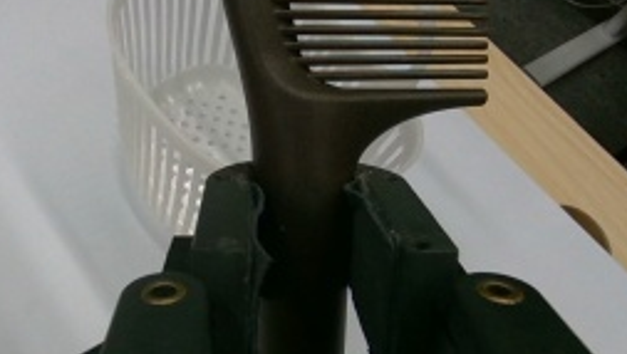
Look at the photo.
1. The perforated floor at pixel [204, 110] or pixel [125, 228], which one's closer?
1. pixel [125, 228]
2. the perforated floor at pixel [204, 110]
1
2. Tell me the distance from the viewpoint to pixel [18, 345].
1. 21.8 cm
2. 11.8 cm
1
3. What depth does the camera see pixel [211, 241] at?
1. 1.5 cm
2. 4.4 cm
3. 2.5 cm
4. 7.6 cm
4
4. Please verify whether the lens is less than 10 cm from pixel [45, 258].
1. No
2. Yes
1
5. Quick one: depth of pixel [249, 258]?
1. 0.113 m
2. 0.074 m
2
